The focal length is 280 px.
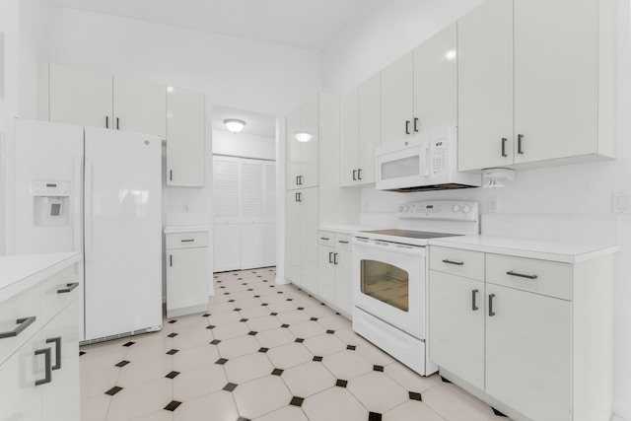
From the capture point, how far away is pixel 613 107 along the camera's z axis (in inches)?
58.6

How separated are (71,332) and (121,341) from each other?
1572mm

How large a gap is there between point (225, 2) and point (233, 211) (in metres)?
3.06

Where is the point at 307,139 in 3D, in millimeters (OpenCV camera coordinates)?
(-107, -910, 3562)

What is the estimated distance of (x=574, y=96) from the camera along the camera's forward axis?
1415 millimetres

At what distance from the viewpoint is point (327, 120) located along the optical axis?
332 cm

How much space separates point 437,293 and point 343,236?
1137 mm

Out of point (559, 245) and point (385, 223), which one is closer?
point (559, 245)

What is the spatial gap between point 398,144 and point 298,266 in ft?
6.87

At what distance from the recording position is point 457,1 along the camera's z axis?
2338mm

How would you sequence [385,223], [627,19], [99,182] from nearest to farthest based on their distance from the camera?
[627,19]
[99,182]
[385,223]

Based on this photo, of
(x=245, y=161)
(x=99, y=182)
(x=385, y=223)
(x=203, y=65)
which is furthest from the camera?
(x=245, y=161)

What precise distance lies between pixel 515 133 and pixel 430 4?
5.68 feet

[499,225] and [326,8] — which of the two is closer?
[499,225]

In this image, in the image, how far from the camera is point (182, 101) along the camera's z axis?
320cm

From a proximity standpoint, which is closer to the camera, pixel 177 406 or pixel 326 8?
pixel 177 406

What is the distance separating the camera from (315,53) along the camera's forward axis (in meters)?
4.39

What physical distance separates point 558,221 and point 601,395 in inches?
36.5

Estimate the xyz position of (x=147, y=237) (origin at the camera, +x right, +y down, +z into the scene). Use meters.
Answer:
(-1.51, 0.24, 2.49)

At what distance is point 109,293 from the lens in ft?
7.70

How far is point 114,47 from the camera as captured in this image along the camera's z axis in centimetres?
329

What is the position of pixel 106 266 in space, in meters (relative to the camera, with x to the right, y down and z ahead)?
(-1.76, 0.47, 2.34)

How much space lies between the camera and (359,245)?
2467 mm
